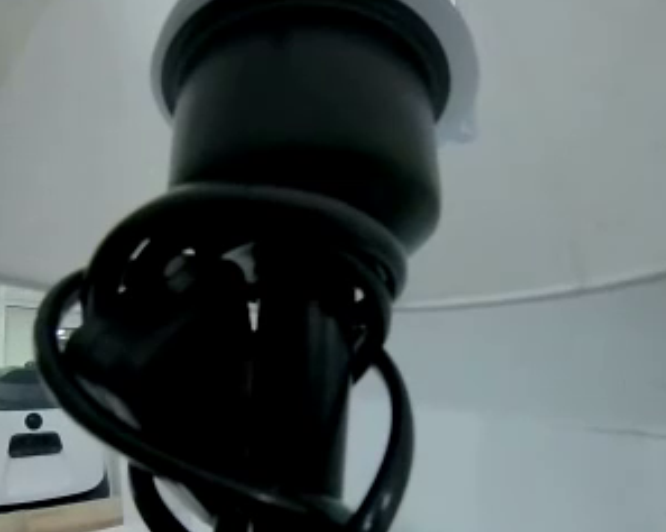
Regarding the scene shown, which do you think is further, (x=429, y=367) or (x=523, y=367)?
(x=429, y=367)

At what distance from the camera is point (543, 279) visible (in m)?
0.402

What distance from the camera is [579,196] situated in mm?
316

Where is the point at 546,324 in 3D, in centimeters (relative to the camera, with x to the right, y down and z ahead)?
(26.6, 5.8, 38.5)

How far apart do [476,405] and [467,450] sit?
63 millimetres

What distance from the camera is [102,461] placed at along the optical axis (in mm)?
886

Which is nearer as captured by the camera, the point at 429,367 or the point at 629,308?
the point at 629,308

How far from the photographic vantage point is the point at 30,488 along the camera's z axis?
2.077ft

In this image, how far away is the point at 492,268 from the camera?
44.5 cm

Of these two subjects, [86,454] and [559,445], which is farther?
[86,454]

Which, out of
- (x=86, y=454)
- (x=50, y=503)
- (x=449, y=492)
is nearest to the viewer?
(x=449, y=492)

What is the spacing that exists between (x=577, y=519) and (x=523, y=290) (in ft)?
0.969

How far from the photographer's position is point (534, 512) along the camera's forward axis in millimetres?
310

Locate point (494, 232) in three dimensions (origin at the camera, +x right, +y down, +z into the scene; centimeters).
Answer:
(21.5, -5.3, 45.0)

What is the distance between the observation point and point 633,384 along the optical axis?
0.994ft

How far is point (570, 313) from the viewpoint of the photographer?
371 millimetres

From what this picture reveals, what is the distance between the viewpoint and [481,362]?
419mm

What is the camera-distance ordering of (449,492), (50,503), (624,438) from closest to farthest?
(624,438) < (449,492) < (50,503)

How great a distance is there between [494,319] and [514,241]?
0.352 feet

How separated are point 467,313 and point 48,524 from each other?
1.072m

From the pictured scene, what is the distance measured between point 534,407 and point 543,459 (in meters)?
0.066

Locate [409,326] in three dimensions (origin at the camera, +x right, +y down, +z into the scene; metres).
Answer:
(0.114, 0.087, 0.497)

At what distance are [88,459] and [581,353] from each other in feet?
4.317
